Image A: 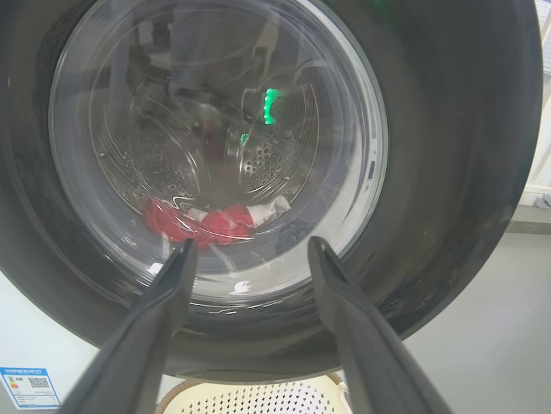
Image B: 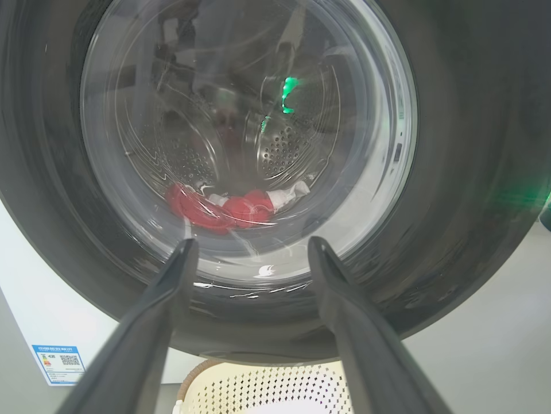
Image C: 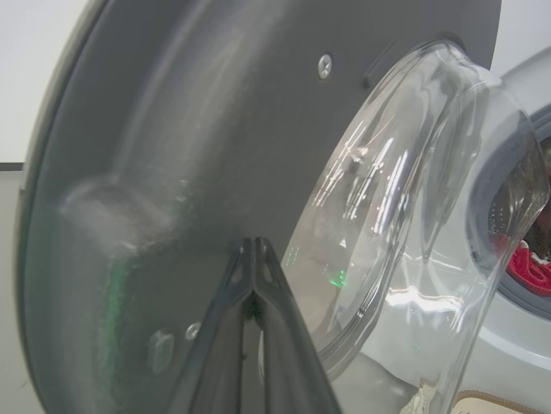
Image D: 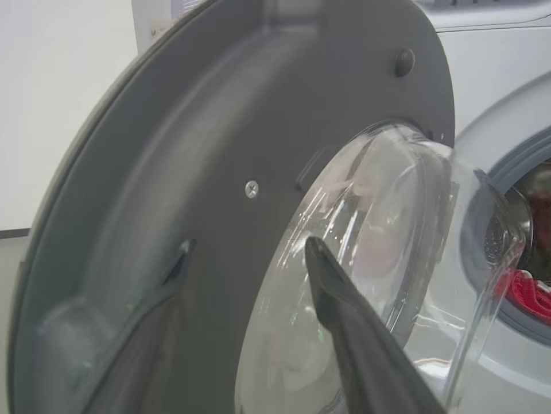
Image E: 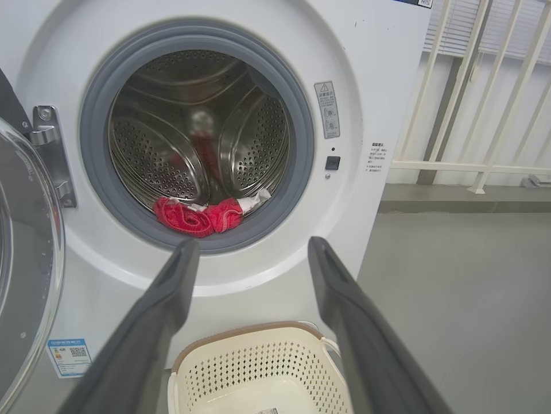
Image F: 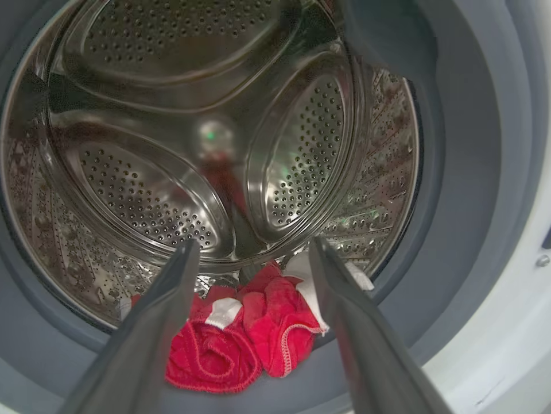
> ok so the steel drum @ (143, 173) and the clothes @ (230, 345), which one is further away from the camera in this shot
the steel drum
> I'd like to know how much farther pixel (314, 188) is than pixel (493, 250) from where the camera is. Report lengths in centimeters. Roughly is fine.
35cm
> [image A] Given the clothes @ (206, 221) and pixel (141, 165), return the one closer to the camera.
pixel (141, 165)
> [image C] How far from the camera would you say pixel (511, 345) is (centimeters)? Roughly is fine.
47cm
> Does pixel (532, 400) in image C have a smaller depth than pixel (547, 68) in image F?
no
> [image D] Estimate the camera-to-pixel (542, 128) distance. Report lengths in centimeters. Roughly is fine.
36cm
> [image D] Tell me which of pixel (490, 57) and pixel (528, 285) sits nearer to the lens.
pixel (490, 57)
